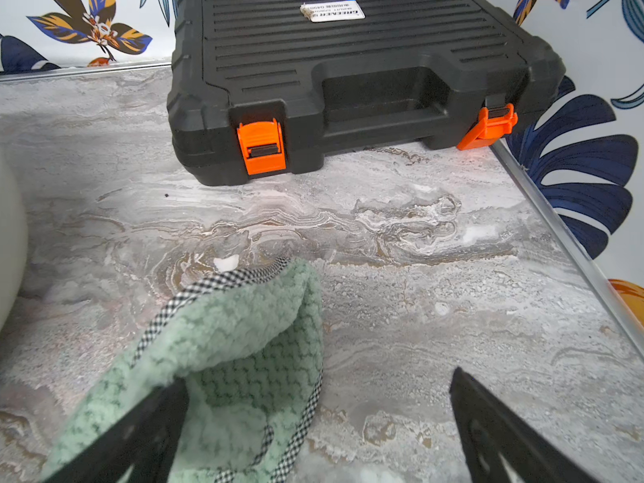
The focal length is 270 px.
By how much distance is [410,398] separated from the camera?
18.1cm

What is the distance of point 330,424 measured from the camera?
0.174 meters

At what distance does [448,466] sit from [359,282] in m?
0.119

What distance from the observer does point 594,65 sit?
25.3 centimetres

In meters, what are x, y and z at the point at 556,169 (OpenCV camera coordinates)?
(0.263, -0.075, 0.303)

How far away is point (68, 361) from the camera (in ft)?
0.618

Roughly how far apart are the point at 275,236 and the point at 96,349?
14.9 cm

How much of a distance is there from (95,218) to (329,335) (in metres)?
0.234

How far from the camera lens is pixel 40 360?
18.8 cm

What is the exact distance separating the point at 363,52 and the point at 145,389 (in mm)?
284

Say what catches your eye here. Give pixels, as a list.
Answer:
- crumpled mint-green waffle cloth [239, 334]

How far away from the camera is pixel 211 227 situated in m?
0.245

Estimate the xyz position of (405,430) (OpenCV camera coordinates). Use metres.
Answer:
(0.053, 0.111, 0.173)

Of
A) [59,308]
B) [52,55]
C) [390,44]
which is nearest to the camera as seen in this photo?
[59,308]

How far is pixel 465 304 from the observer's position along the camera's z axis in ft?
0.701

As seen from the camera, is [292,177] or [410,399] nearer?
[410,399]

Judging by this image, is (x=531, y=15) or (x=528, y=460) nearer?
(x=528, y=460)

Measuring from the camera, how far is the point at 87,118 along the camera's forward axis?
0.316 metres
